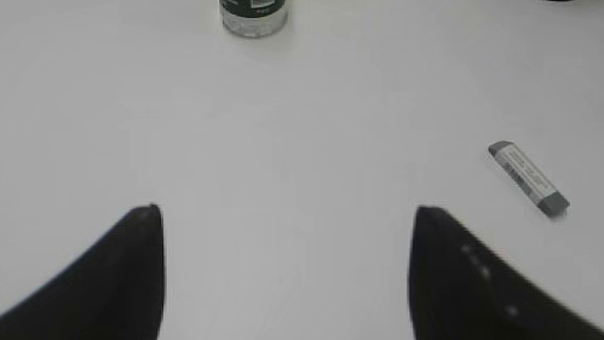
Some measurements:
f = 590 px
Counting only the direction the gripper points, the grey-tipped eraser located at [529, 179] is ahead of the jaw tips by 27 centimetres.
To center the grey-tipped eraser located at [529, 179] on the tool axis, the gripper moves 17 centimetres to the right and 13 centimetres down.
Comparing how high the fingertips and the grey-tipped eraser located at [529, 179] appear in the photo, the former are lower.
